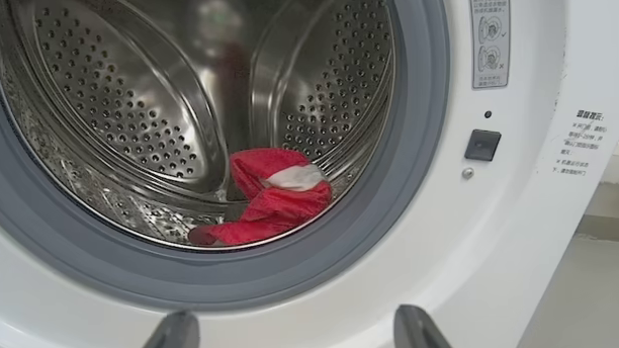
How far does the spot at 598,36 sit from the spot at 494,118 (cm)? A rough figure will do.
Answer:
Approx. 8 centimeters.
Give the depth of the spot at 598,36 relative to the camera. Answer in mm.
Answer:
Approx. 310 millimeters.
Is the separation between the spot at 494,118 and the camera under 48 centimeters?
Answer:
Yes.
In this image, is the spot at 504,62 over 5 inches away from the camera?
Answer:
Yes.
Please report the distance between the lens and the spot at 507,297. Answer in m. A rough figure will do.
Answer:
Approx. 0.39 meters.
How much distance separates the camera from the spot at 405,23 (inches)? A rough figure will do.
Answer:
Approx. 12 inches.
